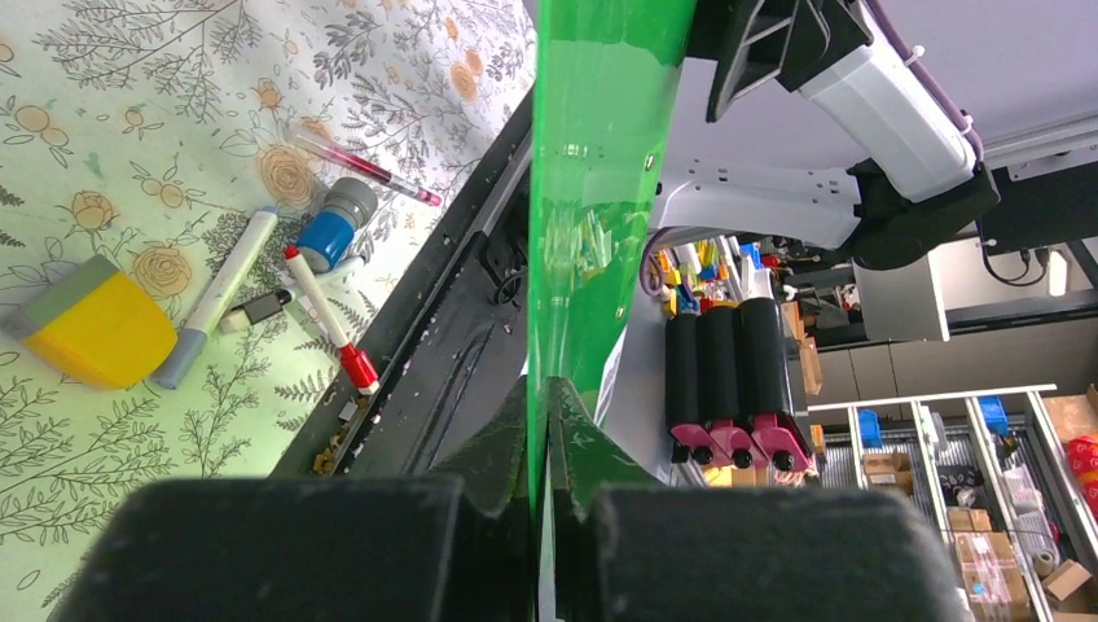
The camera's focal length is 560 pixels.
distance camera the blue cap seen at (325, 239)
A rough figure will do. ~35cm
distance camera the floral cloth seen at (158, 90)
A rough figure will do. ~30cm
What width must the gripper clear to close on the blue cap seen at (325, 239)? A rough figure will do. ~3cm
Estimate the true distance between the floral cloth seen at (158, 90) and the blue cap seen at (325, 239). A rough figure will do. ~12cm
